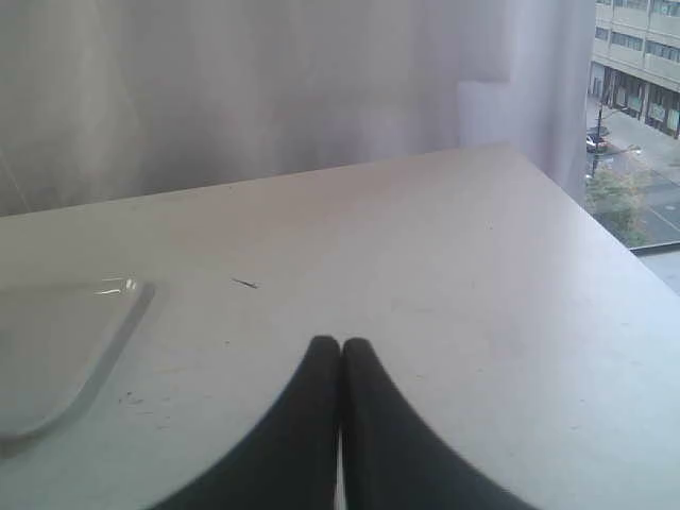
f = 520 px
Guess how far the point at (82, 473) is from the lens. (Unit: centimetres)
34.6 cm
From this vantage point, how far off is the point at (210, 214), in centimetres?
67.8 cm
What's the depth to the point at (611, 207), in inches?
76.7 in
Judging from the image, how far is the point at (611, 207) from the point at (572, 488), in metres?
1.895 m
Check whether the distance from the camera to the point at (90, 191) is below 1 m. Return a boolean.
true
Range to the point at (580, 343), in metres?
0.381 m
